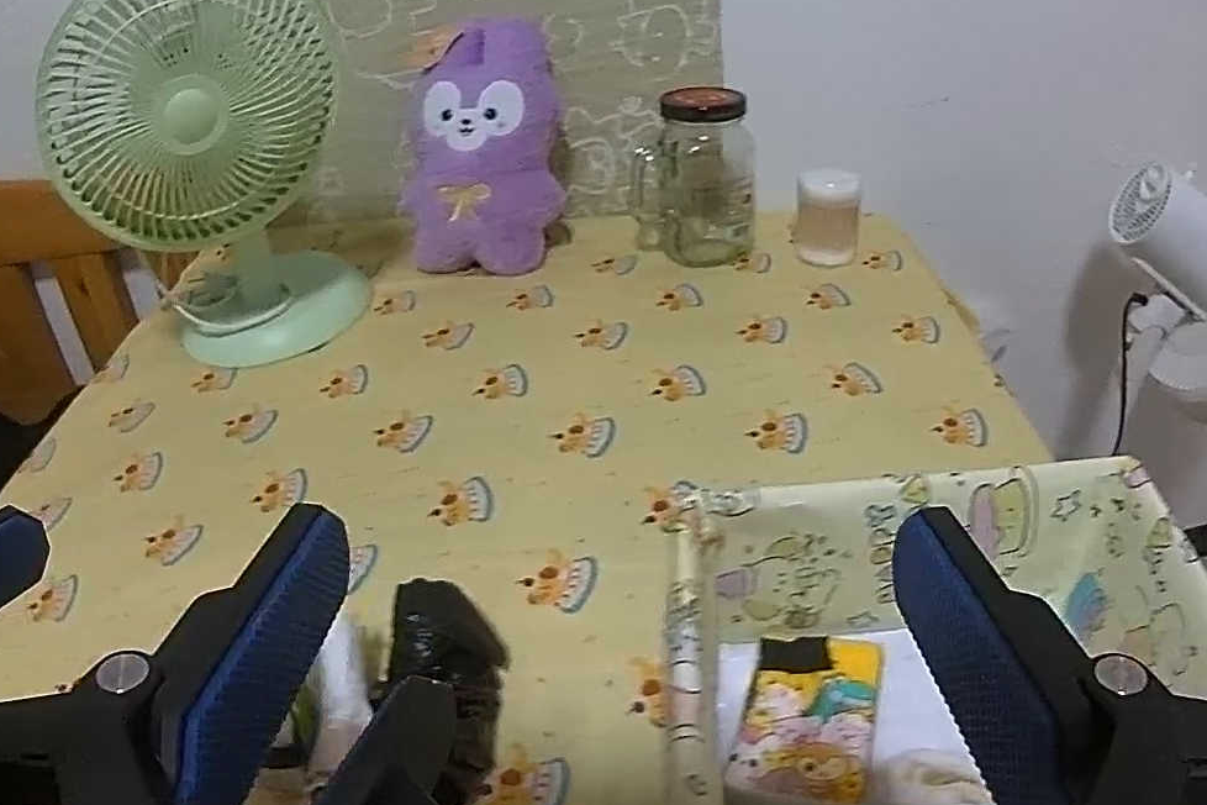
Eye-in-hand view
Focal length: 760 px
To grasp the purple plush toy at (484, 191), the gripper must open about 0.120 m.
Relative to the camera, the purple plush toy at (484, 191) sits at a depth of 0.610 m.
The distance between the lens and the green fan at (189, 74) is 0.398 m.
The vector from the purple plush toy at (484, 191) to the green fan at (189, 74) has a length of 0.266 m.
